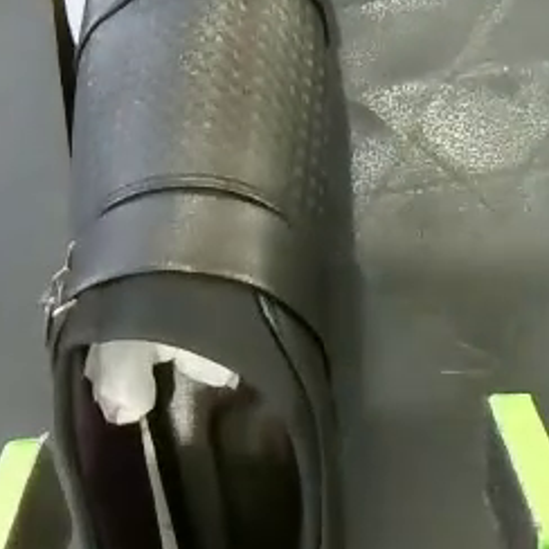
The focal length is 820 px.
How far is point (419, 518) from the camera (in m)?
0.261
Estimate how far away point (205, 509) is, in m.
0.244
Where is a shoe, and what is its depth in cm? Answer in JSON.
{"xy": [210, 127], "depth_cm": 20.8}
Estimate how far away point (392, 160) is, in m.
0.264
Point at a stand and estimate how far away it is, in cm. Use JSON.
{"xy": [523, 151], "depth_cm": 25.3}
